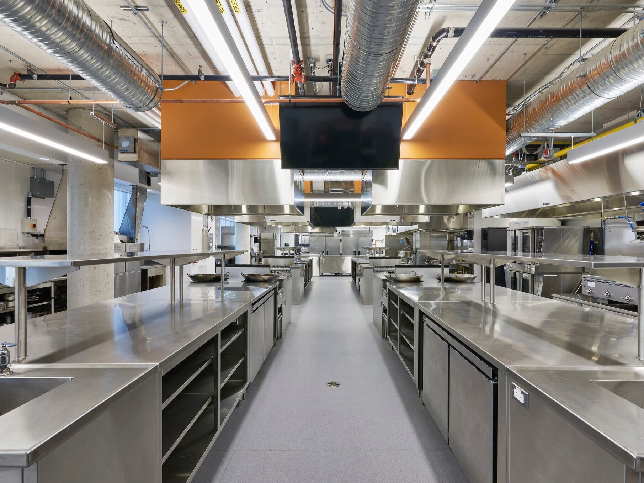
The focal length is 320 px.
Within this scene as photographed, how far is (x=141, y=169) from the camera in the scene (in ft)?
20.2

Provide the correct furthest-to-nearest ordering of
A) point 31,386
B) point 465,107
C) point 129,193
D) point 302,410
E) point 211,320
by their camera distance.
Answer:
point 129,193 > point 465,107 > point 302,410 > point 211,320 > point 31,386

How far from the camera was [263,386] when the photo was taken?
301 centimetres

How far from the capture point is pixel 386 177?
13.0 feet

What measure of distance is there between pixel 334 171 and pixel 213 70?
1944mm

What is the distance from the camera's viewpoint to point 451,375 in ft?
6.30

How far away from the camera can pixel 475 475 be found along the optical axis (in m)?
1.57

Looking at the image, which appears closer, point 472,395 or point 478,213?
point 472,395

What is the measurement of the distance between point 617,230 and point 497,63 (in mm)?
2794

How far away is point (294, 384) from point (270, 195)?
2124mm

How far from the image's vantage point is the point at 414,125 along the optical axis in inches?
120

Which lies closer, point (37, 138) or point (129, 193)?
point (37, 138)

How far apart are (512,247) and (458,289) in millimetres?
2687

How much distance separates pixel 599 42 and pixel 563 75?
0.66 m

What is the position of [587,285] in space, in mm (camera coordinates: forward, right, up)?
(3765, 3196, -536)

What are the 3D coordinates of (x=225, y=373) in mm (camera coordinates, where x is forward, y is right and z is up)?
(2351, -695, -963)

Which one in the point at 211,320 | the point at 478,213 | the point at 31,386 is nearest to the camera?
the point at 31,386

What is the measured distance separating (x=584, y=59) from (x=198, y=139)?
407 centimetres

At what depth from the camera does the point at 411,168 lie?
3845mm

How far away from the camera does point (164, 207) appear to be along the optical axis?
8.98 metres

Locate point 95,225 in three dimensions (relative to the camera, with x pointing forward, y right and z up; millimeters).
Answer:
(4616, -3163, 215)

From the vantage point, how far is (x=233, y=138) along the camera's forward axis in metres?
3.85

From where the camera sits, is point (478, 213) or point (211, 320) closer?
point (211, 320)
